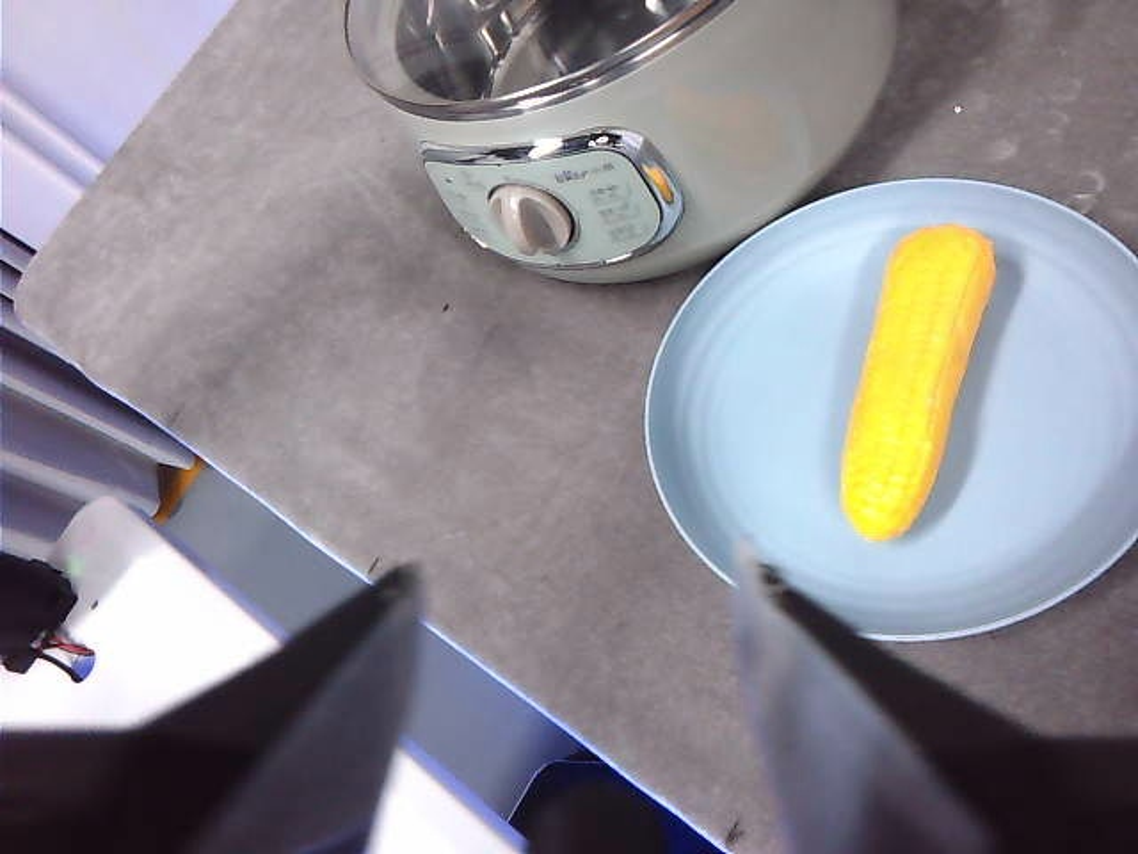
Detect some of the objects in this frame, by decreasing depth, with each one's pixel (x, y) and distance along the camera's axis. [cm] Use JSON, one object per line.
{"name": "light blue plate", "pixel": [754, 378], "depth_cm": 36.8}
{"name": "yellow corn cob", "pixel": [939, 280], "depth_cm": 31.1}

